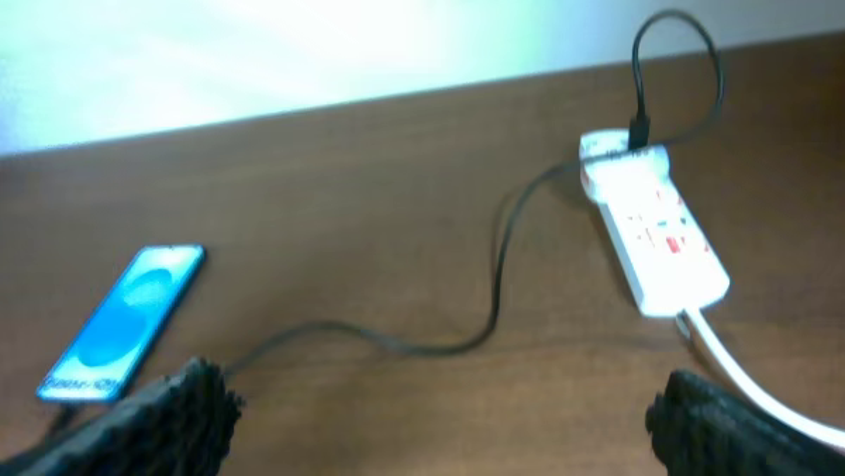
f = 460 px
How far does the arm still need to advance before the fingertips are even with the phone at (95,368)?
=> 21 centimetres
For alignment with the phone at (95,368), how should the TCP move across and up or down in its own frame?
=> 28 centimetres to the left and 19 centimetres down
